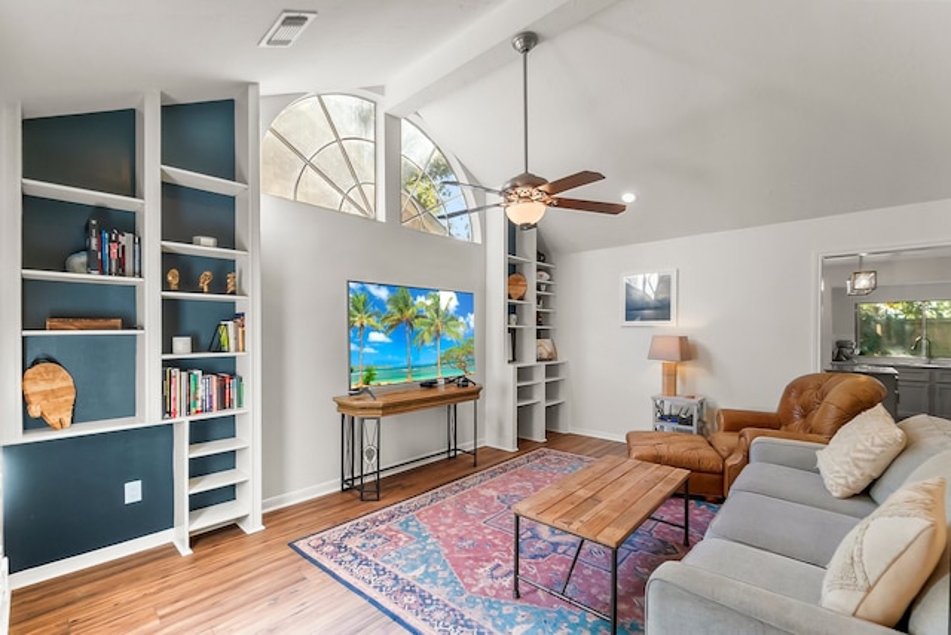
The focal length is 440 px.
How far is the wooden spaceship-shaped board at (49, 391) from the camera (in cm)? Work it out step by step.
Edges: (53, 361), (53, 430)
Real span ≈ 36.0 cm
Span in pixels = 430 − 361 = 69 px
Distance = focal length × real span / span in pixels = 440 × 36.0 / 69 = 229.6 cm
